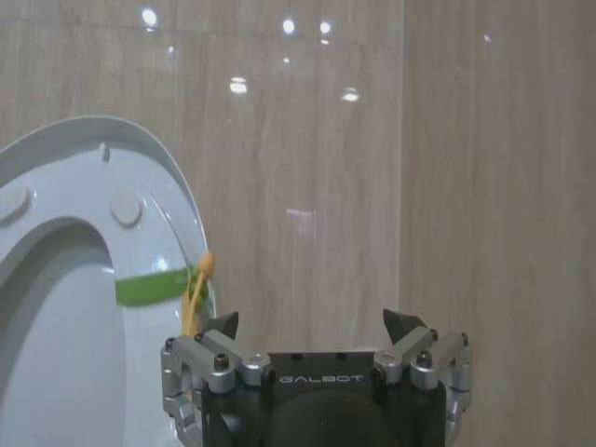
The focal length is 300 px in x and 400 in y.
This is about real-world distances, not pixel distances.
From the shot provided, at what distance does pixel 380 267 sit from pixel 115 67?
63.4cm

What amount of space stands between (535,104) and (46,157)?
578 mm

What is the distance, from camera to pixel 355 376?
0.124 metres

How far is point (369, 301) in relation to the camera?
607 millimetres

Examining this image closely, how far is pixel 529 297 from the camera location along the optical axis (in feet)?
1.000

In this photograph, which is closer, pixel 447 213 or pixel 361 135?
pixel 447 213

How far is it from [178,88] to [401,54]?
481 mm

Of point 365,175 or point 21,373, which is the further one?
point 365,175

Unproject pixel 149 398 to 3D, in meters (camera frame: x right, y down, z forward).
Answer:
(-0.141, 0.118, 0.278)

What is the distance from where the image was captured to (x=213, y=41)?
638mm

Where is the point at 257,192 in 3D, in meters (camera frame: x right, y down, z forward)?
(-0.089, -0.057, 0.622)

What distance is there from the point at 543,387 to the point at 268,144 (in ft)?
1.703

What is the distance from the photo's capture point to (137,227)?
0.333 metres

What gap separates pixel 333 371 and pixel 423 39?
1.968 ft

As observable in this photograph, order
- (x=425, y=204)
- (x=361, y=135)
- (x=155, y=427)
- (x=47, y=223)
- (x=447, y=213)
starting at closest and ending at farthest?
(x=155, y=427) → (x=47, y=223) → (x=447, y=213) → (x=425, y=204) → (x=361, y=135)

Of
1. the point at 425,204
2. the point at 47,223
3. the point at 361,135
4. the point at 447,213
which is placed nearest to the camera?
the point at 47,223

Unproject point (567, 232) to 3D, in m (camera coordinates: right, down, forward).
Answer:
(0.238, 0.002, 0.265)

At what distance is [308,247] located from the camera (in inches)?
24.21

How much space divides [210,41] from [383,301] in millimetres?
545

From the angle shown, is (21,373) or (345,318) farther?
(345,318)

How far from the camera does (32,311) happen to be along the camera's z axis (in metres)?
0.349

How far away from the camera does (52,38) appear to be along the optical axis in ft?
2.031

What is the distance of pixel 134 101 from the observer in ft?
2.045
